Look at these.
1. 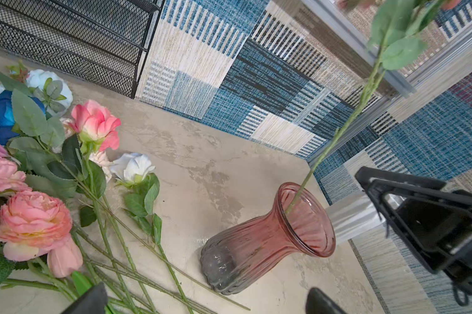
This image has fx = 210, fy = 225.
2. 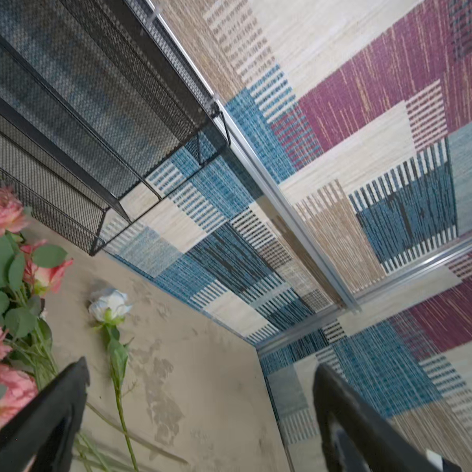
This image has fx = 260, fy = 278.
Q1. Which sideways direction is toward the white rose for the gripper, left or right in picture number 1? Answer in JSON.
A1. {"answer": "left"}

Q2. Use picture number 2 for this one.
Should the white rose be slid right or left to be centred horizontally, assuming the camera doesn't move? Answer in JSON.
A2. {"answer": "right"}

